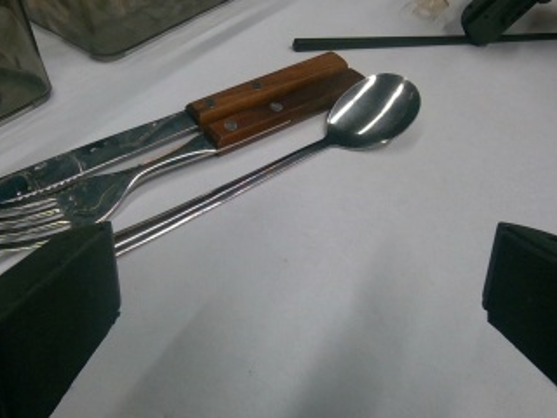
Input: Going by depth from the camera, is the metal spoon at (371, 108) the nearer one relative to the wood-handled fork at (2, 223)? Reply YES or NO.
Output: NO
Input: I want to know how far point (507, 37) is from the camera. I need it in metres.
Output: 0.288 m
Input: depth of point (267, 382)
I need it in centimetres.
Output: 11.6 cm
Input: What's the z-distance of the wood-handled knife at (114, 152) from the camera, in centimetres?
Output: 15.8 cm
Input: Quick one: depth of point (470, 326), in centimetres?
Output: 13.8 cm
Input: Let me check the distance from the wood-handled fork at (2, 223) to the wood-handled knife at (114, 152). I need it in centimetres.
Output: 4.9 cm
